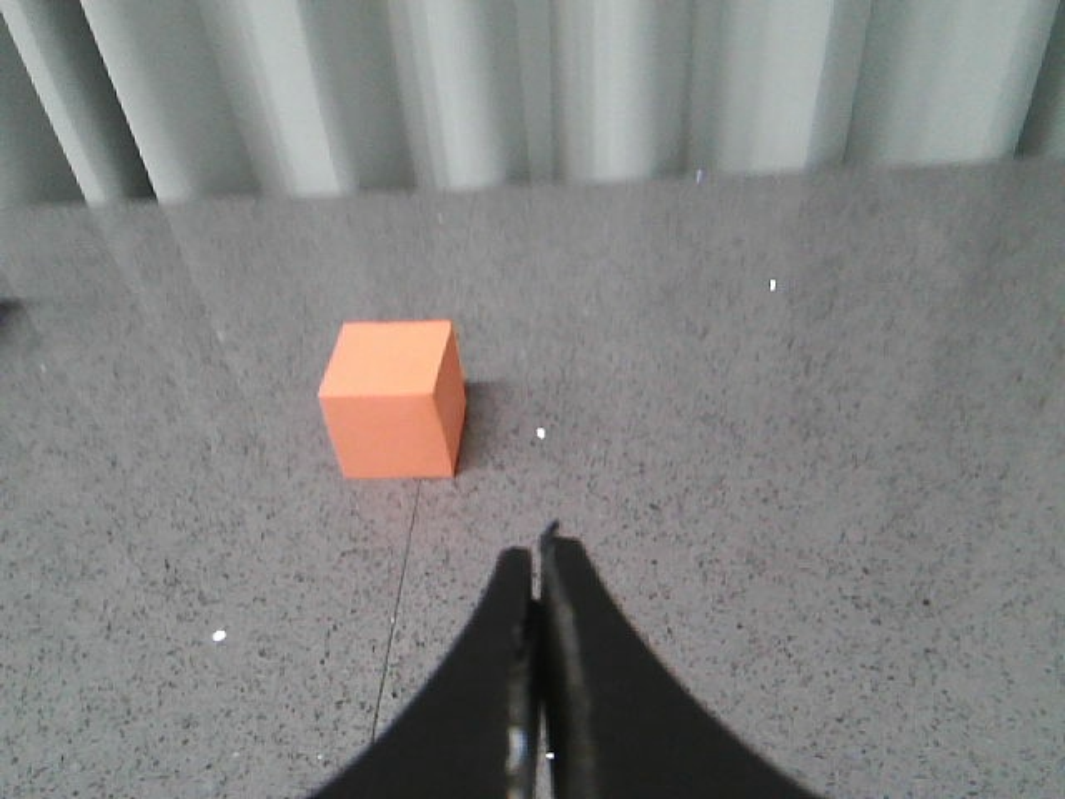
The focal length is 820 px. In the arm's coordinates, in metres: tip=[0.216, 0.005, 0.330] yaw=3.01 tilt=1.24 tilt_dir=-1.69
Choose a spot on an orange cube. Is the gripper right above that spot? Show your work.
Orange cube: at (395, 400)
Where the gripper would land: below the picture
Gap right in the picture ≈ -0.081 m
Gap up in the picture ≈ 0.236 m
Picture right, in the arm's axes = (cos(yaw), sin(yaw)) = (cos(3.01), sin(3.01)) = (-0.991, 0.131)
Picture up, in the arm's axes = (-sin(yaw), cos(yaw)) = (-0.131, -0.991)
Move = gap right * picture right + gap up * picture up = -0.081 * (-0.991, 0.131) + 0.236 * (-0.131, -0.991) = (0.049, -0.244) m
Target = tip + move = (0.216, 0.005) + (0.049, -0.244) = (0.265, -0.239) m
Length of the move = sqrt(0.049^2 + (-0.244)^2) = 0.249 m
Lined up (within 0.02 m)? 0.249 >= 0.02, so no
